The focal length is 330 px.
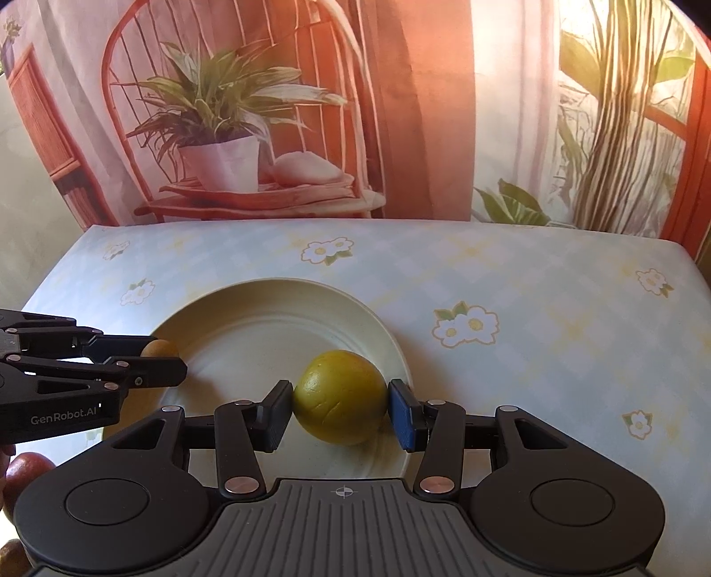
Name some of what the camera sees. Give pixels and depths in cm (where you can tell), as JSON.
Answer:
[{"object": "plate", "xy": [249, 328], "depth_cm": 23.1}, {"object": "printed backdrop", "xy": [231, 133], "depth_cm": 37.1}, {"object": "brown fruit", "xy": [156, 347], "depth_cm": 18.2}, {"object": "reddish fruit", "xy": [27, 471]}, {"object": "larger yellow-green fruit", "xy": [340, 395], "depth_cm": 12.0}]

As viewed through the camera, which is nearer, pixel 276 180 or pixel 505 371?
pixel 505 371

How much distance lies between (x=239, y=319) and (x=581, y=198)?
409 millimetres

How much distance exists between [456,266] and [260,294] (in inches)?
5.95

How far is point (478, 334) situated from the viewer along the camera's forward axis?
205 mm

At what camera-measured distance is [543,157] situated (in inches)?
11.87

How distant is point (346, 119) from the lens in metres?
0.33

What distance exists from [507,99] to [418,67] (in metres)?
0.10

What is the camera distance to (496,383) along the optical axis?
0.18m

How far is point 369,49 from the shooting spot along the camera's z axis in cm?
26.1

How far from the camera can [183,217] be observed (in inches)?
20.68

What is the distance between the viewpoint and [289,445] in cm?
17.3

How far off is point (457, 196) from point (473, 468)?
344mm

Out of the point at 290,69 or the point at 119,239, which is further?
the point at 119,239

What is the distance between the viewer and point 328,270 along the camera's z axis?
0.892 ft

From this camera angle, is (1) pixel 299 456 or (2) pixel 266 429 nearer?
(2) pixel 266 429

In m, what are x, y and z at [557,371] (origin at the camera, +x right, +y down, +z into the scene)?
(0.136, 0.039, 0.174)

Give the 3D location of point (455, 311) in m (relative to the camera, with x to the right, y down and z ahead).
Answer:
(0.080, 0.001, 0.221)
